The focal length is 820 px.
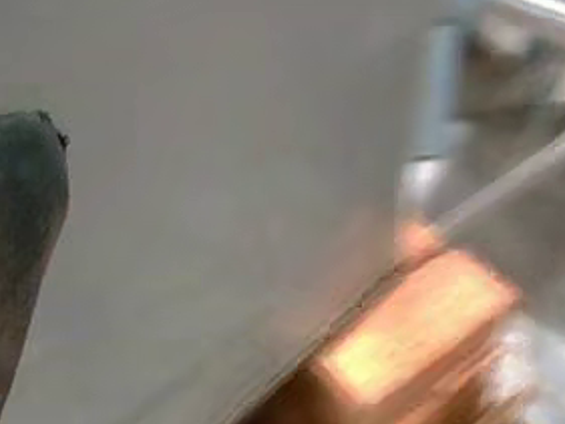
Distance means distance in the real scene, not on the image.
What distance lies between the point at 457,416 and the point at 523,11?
0.44m

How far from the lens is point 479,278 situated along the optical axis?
86.9 cm

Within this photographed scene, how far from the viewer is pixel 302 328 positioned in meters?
0.74

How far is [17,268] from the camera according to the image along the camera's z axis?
8.6cm

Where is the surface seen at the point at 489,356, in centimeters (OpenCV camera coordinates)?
(21.8, 15.1, 88.5)

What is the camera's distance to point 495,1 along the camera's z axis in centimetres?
88.0

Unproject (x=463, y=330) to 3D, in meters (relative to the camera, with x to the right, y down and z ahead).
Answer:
(0.179, 0.116, 0.828)

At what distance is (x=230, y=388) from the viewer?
0.69 metres

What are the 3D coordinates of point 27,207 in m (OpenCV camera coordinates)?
(-0.028, -0.001, 0.089)

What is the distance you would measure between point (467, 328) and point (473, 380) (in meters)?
0.09

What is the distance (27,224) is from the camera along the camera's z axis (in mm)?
89

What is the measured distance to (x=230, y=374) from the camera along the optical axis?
0.68 metres

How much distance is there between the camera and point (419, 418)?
844 mm

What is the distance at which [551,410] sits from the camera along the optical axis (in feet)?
3.22
